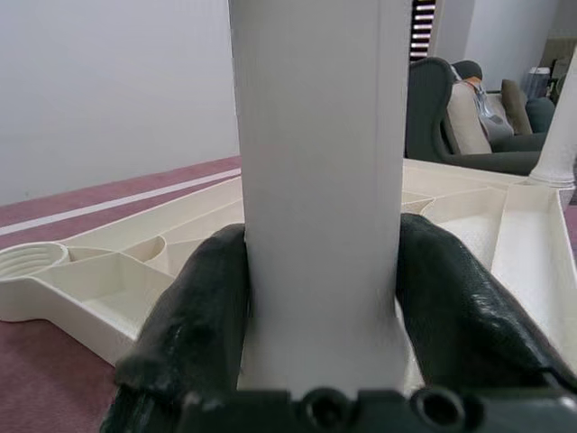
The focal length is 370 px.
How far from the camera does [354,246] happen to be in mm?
76

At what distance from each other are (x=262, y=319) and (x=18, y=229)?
382mm

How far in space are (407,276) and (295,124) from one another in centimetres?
4.1

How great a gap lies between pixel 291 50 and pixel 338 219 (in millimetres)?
34

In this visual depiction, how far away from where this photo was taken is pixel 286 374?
87 millimetres

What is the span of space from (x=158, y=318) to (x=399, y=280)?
0.174ft

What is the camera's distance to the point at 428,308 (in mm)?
71

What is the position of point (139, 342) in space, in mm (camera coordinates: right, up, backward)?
(-25, -22, -61)

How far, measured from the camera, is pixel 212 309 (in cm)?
6.3

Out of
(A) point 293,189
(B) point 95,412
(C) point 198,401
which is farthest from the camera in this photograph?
(B) point 95,412

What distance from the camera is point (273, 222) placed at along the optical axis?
78 millimetres

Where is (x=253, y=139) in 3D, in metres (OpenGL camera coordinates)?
(-0.008, 0.016, -0.077)

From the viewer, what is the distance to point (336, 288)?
0.078 m

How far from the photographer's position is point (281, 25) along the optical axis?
0.068 metres

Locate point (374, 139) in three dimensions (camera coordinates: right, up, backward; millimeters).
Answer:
(17, 14, -72)

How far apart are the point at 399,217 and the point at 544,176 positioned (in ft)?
1.396

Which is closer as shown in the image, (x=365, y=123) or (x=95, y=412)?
(x=365, y=123)

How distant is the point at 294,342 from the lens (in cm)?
8.3

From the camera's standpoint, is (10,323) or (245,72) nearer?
(245,72)

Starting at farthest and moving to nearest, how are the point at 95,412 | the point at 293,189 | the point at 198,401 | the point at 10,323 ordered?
the point at 10,323 > the point at 95,412 > the point at 293,189 > the point at 198,401

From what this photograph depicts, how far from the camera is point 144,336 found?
0.061m

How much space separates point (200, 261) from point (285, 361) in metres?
0.032

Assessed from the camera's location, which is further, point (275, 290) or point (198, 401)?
point (275, 290)
